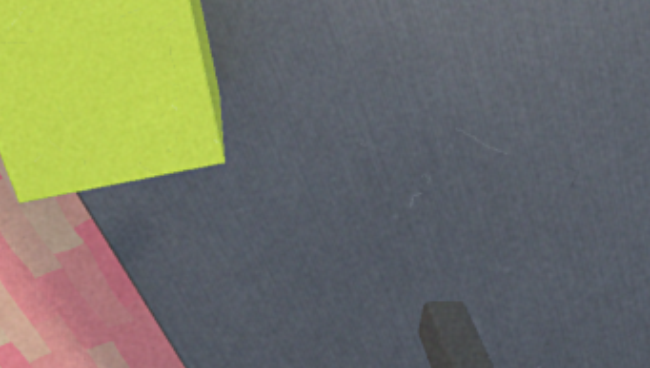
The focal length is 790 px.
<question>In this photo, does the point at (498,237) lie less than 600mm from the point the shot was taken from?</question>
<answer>Yep.</answer>
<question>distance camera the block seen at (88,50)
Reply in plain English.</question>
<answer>Somewhere near 205mm.</answer>
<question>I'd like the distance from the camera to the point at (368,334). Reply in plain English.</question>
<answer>Around 334mm.</answer>
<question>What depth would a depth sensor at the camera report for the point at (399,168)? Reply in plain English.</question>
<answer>The point at (399,168) sits about 298mm away.</answer>
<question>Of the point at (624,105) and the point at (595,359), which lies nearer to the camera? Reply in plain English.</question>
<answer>That's the point at (624,105).</answer>
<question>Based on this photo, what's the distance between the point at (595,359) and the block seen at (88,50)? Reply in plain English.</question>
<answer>Estimated: 258mm.</answer>
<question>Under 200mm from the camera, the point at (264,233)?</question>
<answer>Nope.</answer>
